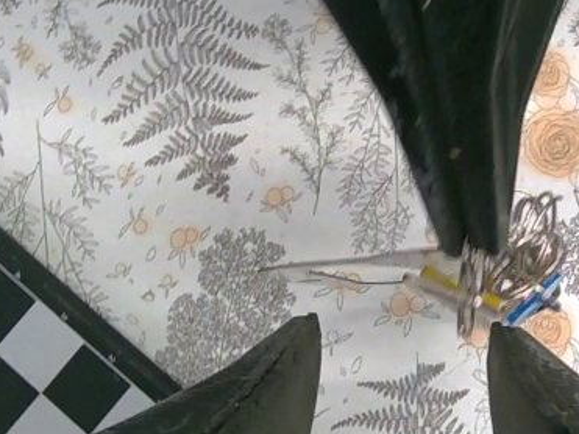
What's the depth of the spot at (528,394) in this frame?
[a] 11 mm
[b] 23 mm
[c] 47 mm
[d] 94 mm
d
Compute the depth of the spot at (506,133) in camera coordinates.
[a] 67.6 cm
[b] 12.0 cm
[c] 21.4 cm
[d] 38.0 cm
b
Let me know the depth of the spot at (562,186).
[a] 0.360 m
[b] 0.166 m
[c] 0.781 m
a
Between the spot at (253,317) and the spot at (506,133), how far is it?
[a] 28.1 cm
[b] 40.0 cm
a
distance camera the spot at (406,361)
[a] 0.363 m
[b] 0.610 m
a
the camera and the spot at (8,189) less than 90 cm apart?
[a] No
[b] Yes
b
